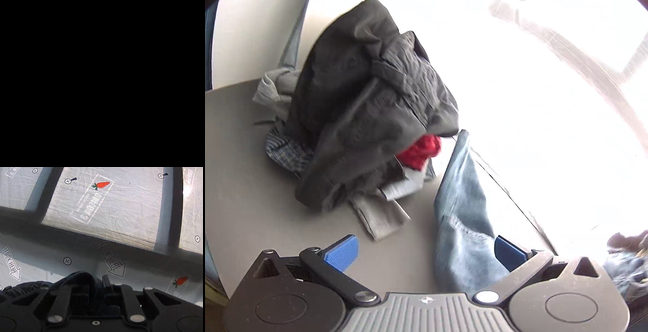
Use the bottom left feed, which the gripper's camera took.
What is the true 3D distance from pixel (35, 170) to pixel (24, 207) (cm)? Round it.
19 centimeters

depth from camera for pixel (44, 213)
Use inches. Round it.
21 inches

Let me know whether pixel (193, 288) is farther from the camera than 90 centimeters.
nope

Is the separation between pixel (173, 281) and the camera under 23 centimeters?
nope

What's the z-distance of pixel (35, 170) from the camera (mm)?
538 millimeters

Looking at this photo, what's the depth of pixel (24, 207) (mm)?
532 millimeters

